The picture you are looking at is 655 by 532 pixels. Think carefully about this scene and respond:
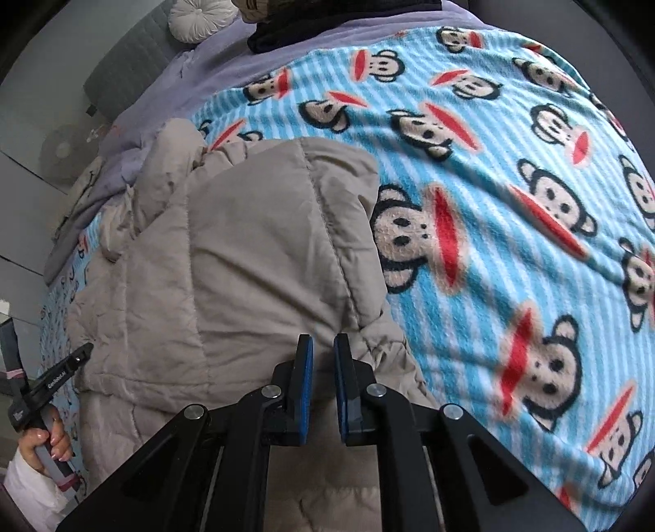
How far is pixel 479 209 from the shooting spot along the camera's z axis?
132mm

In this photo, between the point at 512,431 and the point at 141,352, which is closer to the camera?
the point at 512,431

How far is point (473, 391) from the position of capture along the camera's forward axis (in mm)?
110

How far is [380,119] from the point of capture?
0.579 ft

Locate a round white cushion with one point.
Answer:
[201, 18]

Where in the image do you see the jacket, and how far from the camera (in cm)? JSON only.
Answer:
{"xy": [245, 266], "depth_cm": 13.1}

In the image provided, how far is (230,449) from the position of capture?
0.050 m

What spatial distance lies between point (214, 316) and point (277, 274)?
1.76 inches

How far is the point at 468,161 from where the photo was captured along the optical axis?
0.465 feet

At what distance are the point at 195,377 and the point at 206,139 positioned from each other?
0.277 metres

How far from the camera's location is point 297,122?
21.5 centimetres

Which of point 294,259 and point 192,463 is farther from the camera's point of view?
point 294,259

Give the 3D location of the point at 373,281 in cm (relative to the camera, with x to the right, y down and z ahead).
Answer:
(2.5, 0.1, 12.3)

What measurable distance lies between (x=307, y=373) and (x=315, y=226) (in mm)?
73

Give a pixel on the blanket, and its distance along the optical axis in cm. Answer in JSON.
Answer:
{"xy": [511, 184], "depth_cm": 12.4}

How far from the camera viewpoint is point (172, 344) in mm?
135

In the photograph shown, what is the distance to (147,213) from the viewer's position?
0.195 metres

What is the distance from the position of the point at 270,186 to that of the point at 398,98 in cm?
15.9

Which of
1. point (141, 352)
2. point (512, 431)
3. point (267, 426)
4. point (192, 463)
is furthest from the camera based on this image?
point (141, 352)

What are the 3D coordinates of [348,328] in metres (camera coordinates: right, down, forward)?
(0.012, 0.024, 0.120)
